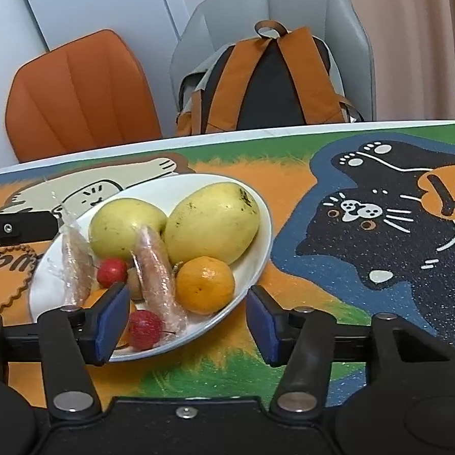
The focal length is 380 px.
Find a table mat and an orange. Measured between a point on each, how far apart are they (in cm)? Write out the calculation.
Table mat: pixel (431, 252), depth ≈ 24.2 cm
Orange: pixel (206, 285), depth ≈ 24.2 cm
Offset across the image ≈ 17.2 cm
Depth offset = 24.2 - 24.2 = 0.0 cm
Distance = √(offset across the image² + depth offset²) = √(17.2² + 0.0²) = 17.2 cm
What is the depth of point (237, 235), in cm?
26.5
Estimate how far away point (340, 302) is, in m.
0.241
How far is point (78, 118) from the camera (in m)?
1.157
